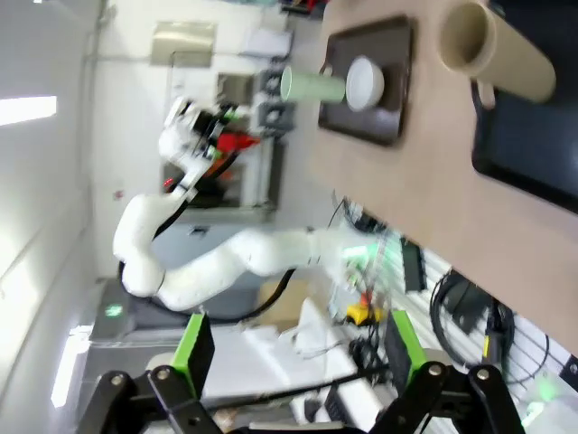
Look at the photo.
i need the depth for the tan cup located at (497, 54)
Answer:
~24.2 cm.
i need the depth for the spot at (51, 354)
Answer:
~214.0 cm.
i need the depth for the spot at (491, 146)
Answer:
~41.5 cm.
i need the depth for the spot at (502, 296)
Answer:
~40.8 cm.
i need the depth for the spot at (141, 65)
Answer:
~338.5 cm.
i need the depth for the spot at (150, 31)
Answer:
~325.7 cm.
